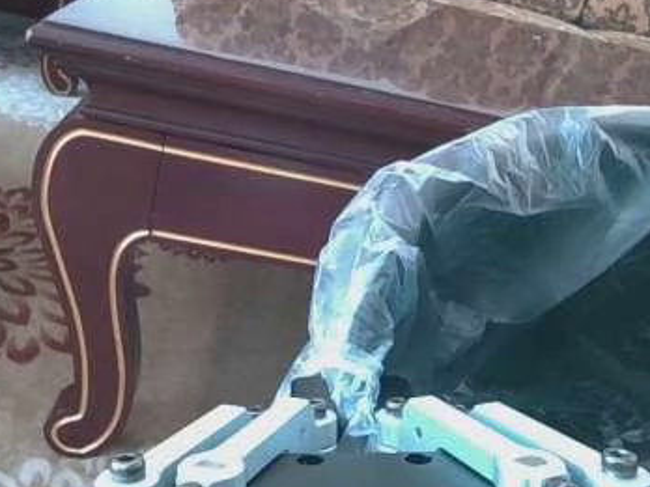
Could you estimate how far the spot at (x=105, y=196) is from the camera (mm)? Number only. 718
Camera-wise, the spot at (x=492, y=109) or the spot at (x=157, y=295), which is closer? spot at (x=492, y=109)
Which object has the greater depth, the spot at (x=234, y=299) or the spot at (x=200, y=49)? spot at (x=234, y=299)
Estimate the distance from the camera to the spot at (x=273, y=208). Use mm. Number only. 730
how far away is the spot at (x=284, y=64) from the camera in this shot
Use mm. Number only. 662
